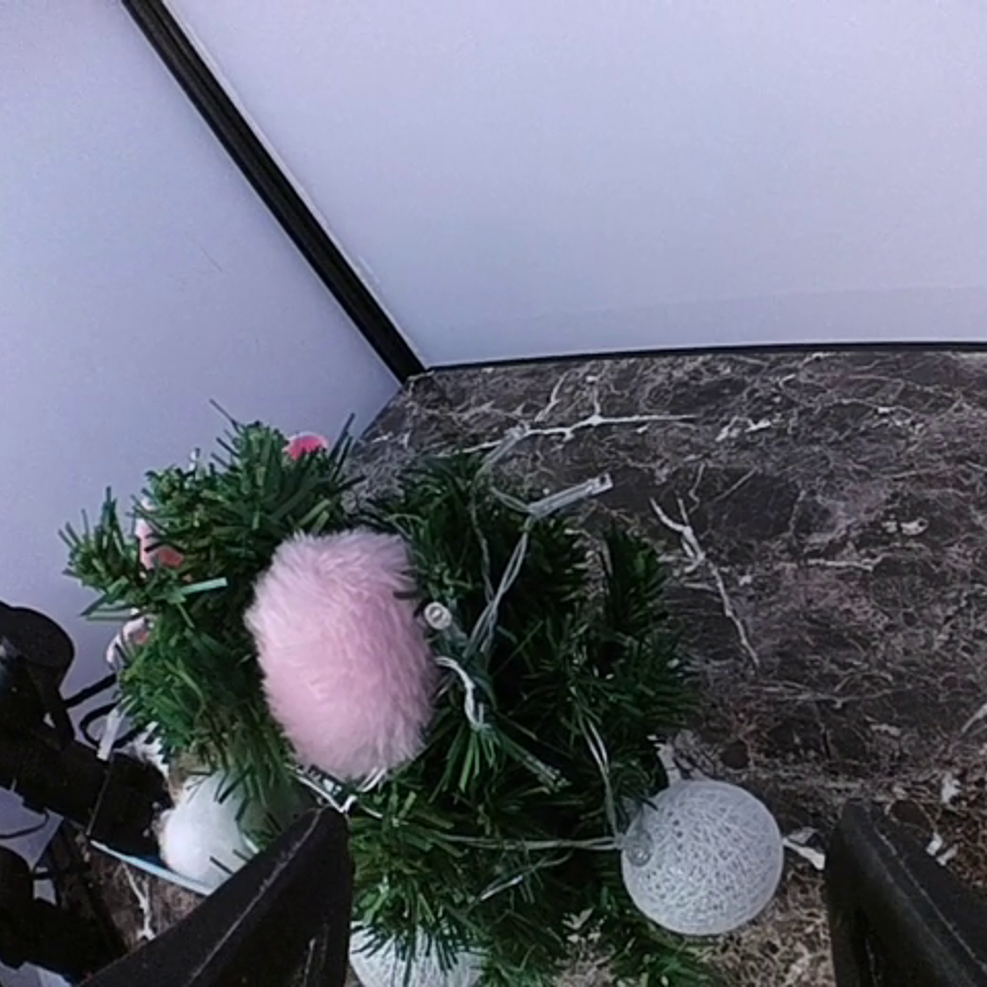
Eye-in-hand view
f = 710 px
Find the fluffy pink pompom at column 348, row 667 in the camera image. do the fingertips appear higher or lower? Lower.
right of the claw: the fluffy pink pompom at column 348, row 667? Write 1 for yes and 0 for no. 0
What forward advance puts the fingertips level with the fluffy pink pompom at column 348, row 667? 4.6 centimeters.
